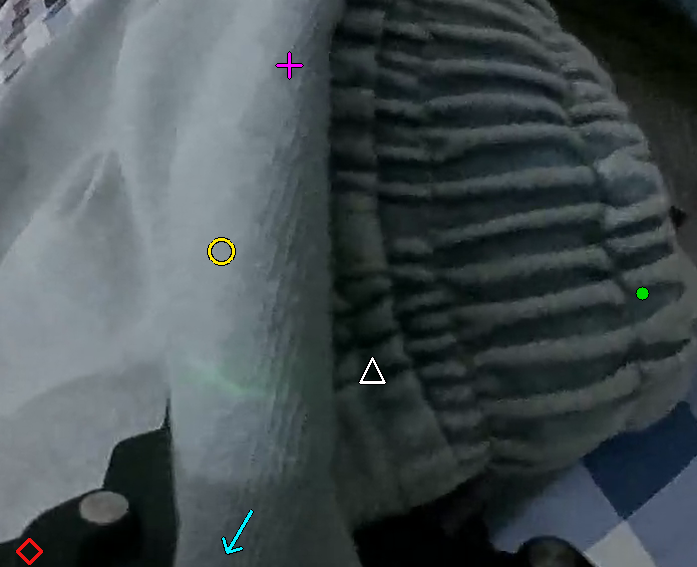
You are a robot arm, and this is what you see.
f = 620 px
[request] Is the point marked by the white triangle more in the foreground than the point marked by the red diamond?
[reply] No
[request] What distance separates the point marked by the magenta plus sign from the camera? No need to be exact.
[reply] Approximately 0.08 m.
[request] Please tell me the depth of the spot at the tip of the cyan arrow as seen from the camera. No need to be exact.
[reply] 0.07 m from the camera.
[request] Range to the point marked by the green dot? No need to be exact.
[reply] Its depth is about 0.10 m.
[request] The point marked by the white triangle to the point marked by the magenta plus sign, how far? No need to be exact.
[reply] It's about 0.04 m.
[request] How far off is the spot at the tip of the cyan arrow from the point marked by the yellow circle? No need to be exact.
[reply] Looks like 0.04 m.
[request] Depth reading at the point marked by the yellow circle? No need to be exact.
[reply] Roughly 0.08 m from the viewpoint.
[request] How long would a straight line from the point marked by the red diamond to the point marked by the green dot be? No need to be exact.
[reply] approx 0.10 m
